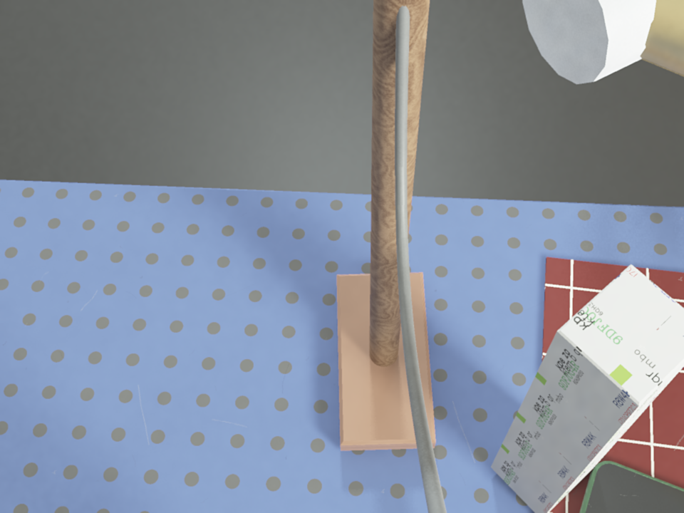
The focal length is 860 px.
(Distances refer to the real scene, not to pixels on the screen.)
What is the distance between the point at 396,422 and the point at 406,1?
303 millimetres

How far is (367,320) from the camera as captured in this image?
0.537 metres

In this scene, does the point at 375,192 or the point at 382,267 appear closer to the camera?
the point at 375,192

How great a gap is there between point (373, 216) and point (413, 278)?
0.180m

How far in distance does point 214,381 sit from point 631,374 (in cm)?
28.9

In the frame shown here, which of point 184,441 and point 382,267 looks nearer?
point 382,267

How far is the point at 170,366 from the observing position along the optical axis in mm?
542

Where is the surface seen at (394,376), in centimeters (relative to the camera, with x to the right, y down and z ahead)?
(3.2, 7.3, 51.9)

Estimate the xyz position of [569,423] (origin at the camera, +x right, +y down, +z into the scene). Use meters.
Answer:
(0.099, 0.073, 0.374)

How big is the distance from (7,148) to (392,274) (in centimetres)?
155.5

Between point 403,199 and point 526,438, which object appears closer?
point 403,199

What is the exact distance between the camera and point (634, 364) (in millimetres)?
321

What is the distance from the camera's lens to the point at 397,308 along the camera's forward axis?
45.5 cm

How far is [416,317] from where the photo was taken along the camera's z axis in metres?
0.538

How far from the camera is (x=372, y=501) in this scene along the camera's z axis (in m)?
0.499

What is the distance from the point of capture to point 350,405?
1.678 feet

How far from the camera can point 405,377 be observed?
0.519 metres
